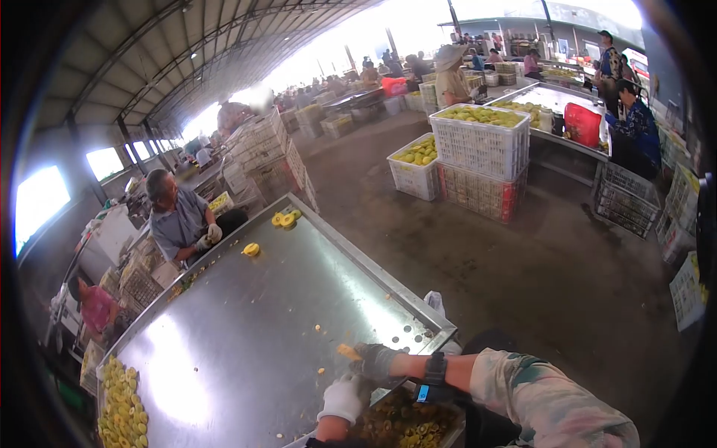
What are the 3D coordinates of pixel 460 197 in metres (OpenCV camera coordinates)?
(0.555, -0.196, 1.260)

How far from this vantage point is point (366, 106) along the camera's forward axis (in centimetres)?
281.7

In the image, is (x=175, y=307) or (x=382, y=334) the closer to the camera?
(x=382, y=334)

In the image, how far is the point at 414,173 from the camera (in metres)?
1.363

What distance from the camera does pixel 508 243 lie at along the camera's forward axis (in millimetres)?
938

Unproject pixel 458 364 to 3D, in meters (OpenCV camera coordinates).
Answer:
(0.160, 0.230, 0.325)

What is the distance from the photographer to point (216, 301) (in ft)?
2.497

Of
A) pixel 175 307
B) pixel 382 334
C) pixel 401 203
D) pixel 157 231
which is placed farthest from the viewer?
pixel 401 203

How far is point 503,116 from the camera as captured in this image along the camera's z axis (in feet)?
2.794

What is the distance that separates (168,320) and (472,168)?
1.717 metres

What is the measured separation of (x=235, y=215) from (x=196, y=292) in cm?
54.2

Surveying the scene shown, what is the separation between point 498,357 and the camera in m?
0.292

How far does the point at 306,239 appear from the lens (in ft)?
2.895

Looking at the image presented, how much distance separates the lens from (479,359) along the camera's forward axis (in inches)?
12.12

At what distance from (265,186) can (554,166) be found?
2068 millimetres

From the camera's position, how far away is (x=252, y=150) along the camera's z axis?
1.206 metres

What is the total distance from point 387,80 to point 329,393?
3805 millimetres

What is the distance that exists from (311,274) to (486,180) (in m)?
0.928

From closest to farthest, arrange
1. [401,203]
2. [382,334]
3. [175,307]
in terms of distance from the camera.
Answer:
[382,334]
[175,307]
[401,203]

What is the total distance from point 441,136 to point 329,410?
48.33 inches

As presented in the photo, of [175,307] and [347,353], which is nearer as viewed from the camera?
[347,353]

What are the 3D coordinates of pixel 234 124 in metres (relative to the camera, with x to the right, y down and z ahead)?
(-1.525, -1.242, 2.126)
